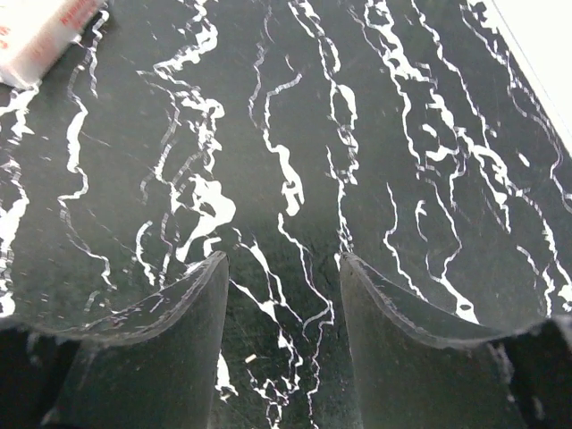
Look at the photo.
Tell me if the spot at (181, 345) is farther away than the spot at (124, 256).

no

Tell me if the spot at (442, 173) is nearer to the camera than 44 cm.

yes

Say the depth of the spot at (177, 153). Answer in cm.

roughly 24.0 cm

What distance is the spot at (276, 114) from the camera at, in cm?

roughly 25.5 cm

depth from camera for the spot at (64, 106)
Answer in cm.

roughly 25.1 cm

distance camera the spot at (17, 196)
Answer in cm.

roughly 22.3 cm

